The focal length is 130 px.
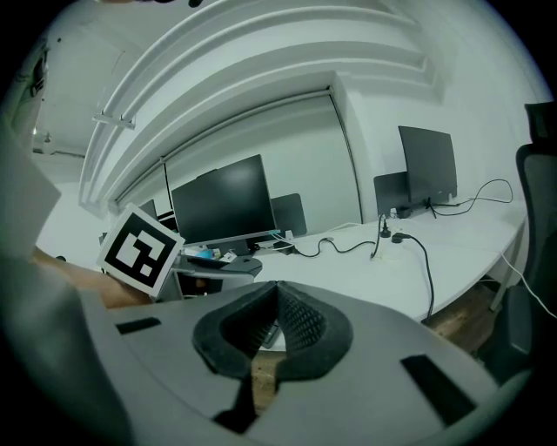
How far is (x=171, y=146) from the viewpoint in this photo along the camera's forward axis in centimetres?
99.8

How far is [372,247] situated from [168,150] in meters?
1.799

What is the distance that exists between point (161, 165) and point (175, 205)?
1.079 meters

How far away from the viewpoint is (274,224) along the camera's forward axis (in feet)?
1.656

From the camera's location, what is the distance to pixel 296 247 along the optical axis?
608 millimetres

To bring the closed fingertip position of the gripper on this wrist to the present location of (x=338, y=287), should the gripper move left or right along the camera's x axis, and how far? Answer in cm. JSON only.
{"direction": "right", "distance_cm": 15.8}

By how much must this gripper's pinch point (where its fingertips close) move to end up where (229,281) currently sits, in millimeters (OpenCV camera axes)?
(-56, 27, 46)

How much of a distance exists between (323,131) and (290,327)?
109.5cm

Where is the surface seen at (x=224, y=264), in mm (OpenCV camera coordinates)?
(-101, 84, 227)

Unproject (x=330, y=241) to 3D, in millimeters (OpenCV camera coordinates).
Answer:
(230, 100, 556)

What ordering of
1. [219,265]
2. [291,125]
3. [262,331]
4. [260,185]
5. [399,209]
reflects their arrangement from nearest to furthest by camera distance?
[262,331]
[219,265]
[260,185]
[399,209]
[291,125]

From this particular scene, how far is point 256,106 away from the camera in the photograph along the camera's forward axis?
2.814 ft

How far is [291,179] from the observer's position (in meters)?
0.943

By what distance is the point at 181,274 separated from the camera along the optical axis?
10.9 cm

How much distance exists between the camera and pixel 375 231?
0.530 meters

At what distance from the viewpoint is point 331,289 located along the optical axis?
0.950 ft

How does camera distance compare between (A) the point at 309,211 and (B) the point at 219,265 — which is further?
(A) the point at 309,211

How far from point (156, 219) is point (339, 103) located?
56.25 inches

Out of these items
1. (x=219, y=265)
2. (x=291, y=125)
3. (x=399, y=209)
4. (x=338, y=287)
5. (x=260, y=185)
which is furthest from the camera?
(x=291, y=125)

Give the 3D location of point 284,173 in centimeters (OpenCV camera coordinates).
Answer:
(4.2, -33.6, 94.3)

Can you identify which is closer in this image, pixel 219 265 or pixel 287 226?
pixel 219 265

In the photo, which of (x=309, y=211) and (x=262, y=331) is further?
(x=309, y=211)

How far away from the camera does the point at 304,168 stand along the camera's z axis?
912mm

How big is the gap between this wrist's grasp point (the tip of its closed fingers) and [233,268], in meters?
0.127

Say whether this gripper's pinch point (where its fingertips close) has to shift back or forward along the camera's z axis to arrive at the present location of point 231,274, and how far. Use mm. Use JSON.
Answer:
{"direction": "forward", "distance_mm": 51}

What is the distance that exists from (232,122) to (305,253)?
1.138 m

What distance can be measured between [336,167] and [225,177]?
2.485 feet
